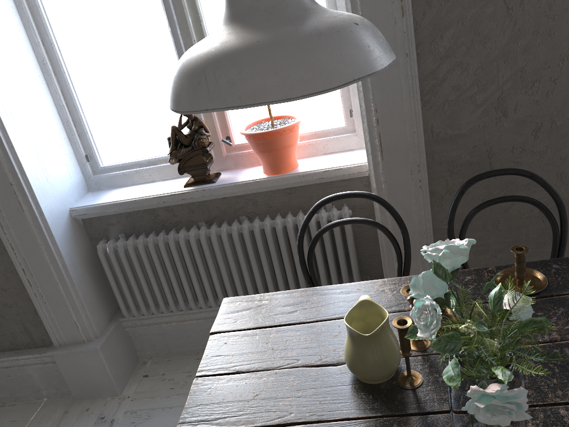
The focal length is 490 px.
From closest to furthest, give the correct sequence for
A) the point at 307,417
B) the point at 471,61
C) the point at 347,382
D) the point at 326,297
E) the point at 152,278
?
1. the point at 307,417
2. the point at 347,382
3. the point at 326,297
4. the point at 471,61
5. the point at 152,278

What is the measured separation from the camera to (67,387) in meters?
2.43

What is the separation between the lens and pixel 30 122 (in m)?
2.03

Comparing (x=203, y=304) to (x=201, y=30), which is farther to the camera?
(x=203, y=304)

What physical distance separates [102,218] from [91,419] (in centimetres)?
92

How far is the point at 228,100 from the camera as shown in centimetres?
66

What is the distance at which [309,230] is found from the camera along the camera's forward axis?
7.31ft

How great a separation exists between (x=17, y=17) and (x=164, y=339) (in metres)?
1.61

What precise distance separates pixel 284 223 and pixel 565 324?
1.21 m

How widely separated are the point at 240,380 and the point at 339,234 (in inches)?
38.3

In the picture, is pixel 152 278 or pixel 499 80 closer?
pixel 499 80

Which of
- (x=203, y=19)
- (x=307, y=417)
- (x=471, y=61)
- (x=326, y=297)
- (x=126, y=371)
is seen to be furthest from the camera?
(x=126, y=371)

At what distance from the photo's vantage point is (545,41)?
1626 millimetres

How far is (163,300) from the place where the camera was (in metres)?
2.33

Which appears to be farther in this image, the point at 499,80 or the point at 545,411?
the point at 499,80

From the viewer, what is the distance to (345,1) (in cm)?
162

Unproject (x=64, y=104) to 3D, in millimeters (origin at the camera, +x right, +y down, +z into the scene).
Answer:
(-1092, -494, 2225)

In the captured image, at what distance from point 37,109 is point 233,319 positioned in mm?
1338

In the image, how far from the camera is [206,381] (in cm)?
127

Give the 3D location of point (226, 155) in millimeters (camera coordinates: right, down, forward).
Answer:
(-363, -265, 2268)

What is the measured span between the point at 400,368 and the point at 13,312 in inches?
75.6

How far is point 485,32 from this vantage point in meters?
1.63

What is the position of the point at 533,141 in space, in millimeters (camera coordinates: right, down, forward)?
(817, -259, 1768)
